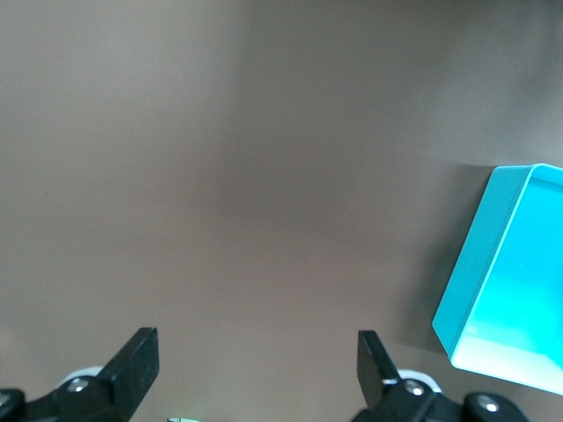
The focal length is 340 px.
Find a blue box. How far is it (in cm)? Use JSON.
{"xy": [497, 324], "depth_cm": 60.8}
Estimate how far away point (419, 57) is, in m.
0.51
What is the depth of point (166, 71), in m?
0.52
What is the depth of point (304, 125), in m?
0.53
